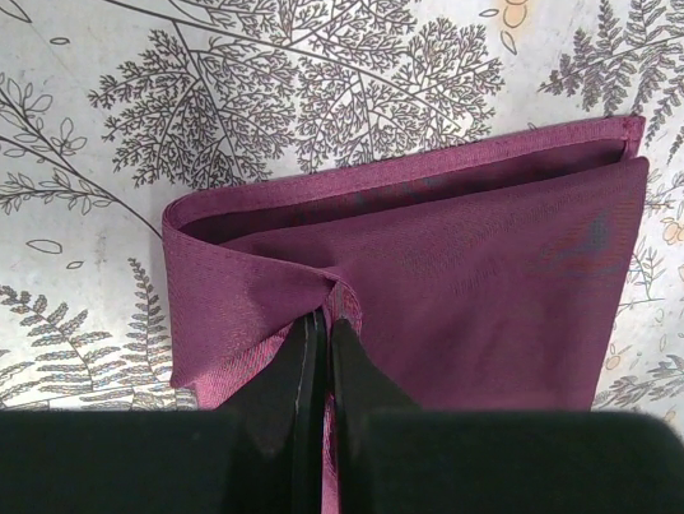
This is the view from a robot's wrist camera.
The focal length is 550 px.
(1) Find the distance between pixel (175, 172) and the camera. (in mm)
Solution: 149 millimetres, roughly.
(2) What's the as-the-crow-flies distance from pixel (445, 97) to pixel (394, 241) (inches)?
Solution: That's roughly 1.9 inches.
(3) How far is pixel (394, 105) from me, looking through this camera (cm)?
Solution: Approximately 16.5 centimetres.
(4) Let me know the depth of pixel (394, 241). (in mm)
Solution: I'd estimate 181 millimetres.
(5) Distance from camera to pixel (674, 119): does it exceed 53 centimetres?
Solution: No.
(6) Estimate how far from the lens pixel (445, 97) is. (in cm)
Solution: 17.0 centimetres.
